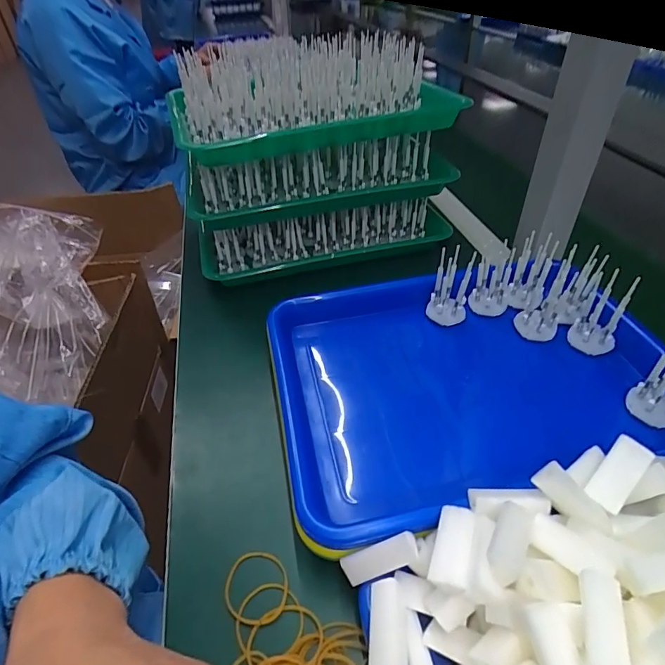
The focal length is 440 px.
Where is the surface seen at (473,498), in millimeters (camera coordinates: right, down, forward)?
(86, 102, 267)

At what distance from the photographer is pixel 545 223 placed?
18.16 inches

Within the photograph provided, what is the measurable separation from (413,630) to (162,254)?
91.6 centimetres

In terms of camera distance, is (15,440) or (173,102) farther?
(173,102)

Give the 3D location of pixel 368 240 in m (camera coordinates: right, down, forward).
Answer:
(0.049, -0.125, 0.594)

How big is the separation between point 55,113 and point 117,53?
0.216 meters

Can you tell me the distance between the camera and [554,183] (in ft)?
1.429

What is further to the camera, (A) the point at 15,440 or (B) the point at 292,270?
(B) the point at 292,270

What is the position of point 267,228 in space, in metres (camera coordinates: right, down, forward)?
(-0.085, -0.135, 0.567)

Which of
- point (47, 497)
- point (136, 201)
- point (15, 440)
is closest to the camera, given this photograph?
point (47, 497)

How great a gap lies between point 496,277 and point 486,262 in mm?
19

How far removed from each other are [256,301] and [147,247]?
1.869 feet

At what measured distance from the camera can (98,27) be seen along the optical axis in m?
0.954

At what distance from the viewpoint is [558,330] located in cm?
42.8

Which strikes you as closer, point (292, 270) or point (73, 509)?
point (73, 509)

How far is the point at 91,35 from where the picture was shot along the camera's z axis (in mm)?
990

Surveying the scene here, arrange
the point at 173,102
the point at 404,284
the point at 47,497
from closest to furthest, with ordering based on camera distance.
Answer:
the point at 47,497 < the point at 404,284 < the point at 173,102

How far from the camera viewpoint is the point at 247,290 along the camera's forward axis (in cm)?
55.2

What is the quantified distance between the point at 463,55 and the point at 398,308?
2278 millimetres

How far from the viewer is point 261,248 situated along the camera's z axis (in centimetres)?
56.1

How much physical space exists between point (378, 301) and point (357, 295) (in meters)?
0.023

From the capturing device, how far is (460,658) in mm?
241

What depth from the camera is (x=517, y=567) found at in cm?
22.0
